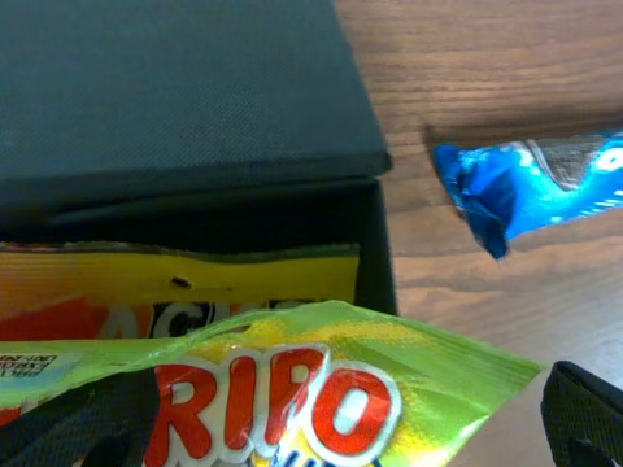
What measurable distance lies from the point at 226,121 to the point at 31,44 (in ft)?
0.155

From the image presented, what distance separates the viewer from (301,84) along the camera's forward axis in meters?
0.114

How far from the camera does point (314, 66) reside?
0.118 meters

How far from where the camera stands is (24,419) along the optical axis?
70mm

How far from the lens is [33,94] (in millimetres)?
97

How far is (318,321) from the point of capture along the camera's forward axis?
0.305ft

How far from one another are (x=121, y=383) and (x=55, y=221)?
0.040 m

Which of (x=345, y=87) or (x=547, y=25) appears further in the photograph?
(x=547, y=25)

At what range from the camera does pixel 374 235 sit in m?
0.118

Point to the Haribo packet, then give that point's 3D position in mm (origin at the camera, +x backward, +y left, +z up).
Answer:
(317,376), at (-92, -1, -31)

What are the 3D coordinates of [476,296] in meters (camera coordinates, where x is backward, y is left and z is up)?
(-0.212, -0.086, -0.033)

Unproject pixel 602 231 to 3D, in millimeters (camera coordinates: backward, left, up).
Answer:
(-237, -175, 1)

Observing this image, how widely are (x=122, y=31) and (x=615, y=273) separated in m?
0.277

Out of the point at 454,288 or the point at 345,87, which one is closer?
the point at 345,87

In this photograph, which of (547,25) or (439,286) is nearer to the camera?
(439,286)

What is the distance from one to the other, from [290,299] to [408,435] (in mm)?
52

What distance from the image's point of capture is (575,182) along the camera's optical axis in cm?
17.9

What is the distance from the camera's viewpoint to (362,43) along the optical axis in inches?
7.71
